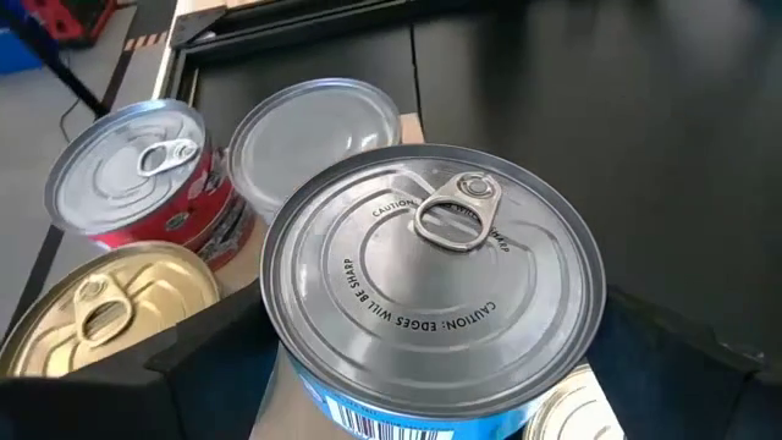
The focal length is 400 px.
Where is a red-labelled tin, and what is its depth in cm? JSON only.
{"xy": [128, 165], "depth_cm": 20.4}
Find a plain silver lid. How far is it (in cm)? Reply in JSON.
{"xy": [310, 128], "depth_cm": 19.9}
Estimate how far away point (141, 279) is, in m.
0.167
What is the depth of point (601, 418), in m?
0.172
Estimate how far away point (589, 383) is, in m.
0.181
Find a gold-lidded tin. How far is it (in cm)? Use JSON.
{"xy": [99, 319], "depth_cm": 16.2}
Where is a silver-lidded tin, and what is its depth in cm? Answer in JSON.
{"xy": [435, 281], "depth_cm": 9.1}
